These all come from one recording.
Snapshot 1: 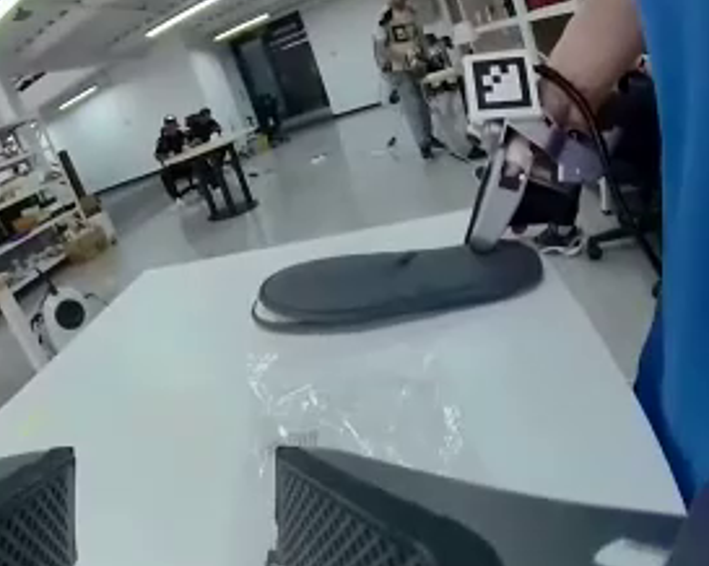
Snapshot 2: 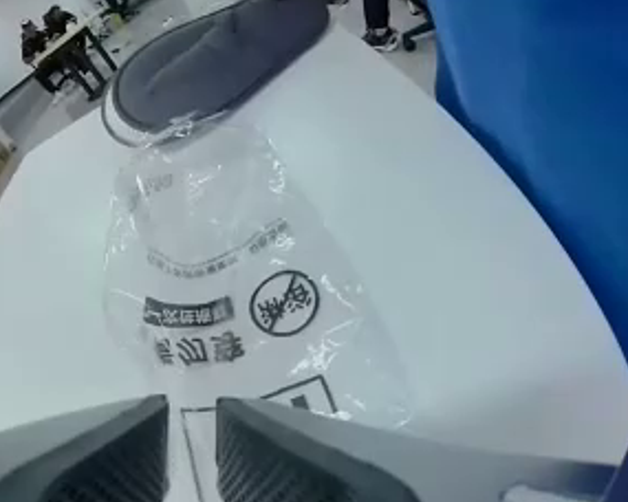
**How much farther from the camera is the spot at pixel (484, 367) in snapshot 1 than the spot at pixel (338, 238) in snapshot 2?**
119 millimeters.

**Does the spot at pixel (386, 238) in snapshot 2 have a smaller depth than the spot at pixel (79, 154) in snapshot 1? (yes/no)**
Yes.

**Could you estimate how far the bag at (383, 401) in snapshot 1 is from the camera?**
310 millimeters.

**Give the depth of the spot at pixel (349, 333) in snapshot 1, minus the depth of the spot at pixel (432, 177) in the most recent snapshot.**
177 millimeters.

